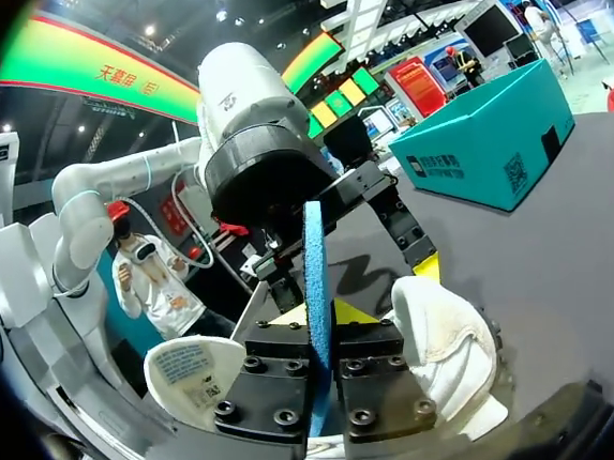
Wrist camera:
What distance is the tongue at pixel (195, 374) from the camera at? 10.9 cm
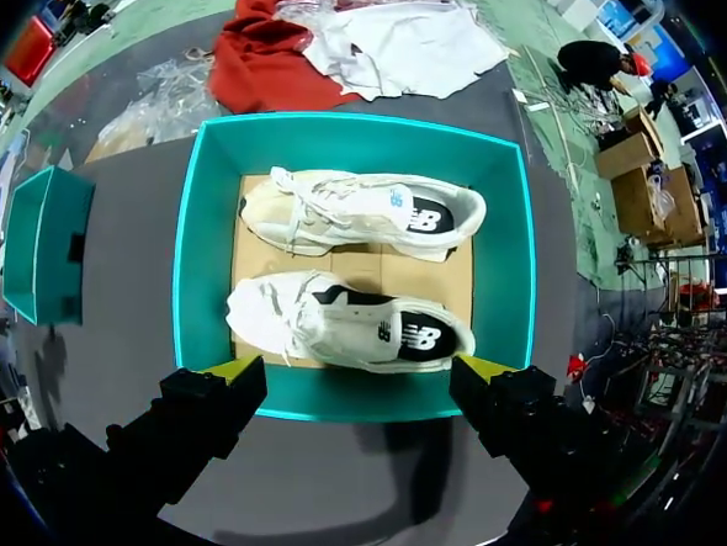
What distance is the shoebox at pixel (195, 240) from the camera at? 23.2 cm
